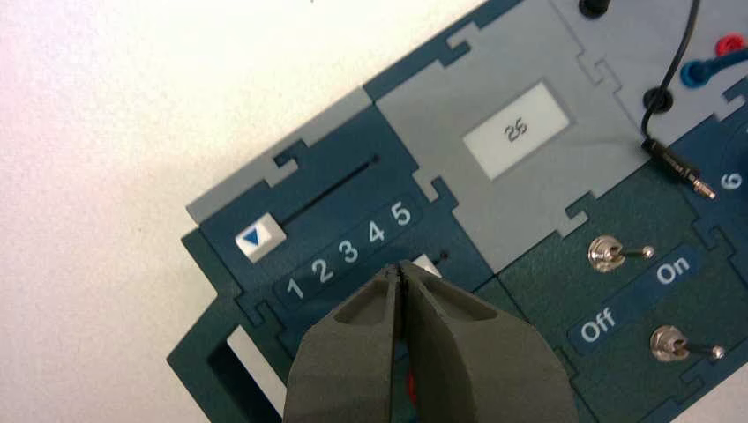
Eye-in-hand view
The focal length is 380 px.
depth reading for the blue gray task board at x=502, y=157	0.183 m
